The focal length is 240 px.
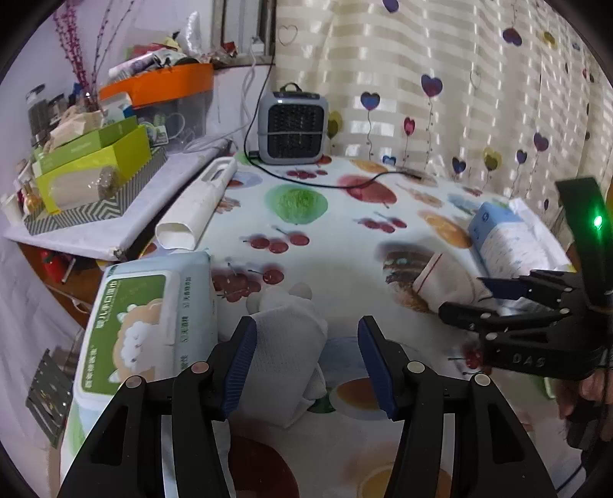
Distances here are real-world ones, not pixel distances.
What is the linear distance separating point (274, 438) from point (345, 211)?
0.27 meters

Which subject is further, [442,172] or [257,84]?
[442,172]

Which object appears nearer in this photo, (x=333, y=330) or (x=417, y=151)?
(x=333, y=330)

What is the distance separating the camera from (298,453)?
113 mm

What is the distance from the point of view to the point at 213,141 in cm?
51.0

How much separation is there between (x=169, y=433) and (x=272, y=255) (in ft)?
0.61

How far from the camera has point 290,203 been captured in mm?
306

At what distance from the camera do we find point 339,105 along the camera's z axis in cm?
45.2

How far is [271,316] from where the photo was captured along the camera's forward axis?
12.9 centimetres

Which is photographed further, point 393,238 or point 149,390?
point 393,238

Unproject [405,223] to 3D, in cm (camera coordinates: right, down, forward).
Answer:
(13.4, -5.0, 29.6)

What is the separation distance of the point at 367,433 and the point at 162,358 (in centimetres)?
13.4

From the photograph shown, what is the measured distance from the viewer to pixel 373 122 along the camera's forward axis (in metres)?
0.47

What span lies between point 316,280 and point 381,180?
0.27 metres

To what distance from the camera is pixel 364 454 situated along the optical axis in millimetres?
113

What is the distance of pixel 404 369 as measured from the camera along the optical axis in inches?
2.87

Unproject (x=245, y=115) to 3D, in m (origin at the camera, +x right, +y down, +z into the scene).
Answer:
(-0.162, -0.386, 0.532)

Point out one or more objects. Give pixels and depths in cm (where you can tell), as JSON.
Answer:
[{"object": "cluttered side shelf", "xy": [87, 183]}, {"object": "grey heater", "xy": [293, 128], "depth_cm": 34.8}, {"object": "white tube", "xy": [202, 202], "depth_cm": 24.1}, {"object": "crumpled white sock", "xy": [284, 356], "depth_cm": 12.3}]
